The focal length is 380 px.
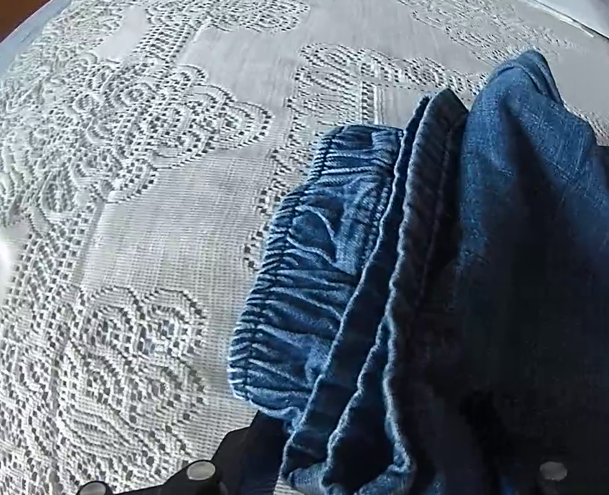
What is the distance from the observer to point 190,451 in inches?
4.76

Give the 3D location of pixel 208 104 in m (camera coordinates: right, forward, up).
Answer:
(-0.056, 0.201, 0.080)

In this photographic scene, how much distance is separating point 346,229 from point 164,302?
8.1 cm

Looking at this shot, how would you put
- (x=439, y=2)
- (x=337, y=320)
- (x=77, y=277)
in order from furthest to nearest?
(x=439, y=2)
(x=77, y=277)
(x=337, y=320)

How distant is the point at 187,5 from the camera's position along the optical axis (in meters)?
0.267

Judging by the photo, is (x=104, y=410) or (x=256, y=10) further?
(x=256, y=10)

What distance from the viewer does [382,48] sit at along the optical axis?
22.8cm

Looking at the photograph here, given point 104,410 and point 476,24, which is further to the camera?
point 476,24

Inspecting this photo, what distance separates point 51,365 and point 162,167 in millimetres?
106

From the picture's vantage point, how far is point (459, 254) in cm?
10.6

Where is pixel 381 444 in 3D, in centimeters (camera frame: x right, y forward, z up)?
(1.7, 7.9, -4.6)

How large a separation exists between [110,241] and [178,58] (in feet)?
0.456

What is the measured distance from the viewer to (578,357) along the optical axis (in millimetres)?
113

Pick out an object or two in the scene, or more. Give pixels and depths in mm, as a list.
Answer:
- jeans (561,264): 122 mm

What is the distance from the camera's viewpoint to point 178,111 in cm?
20.0

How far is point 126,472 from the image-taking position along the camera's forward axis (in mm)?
116

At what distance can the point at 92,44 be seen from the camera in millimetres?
251

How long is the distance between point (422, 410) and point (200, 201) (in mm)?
131
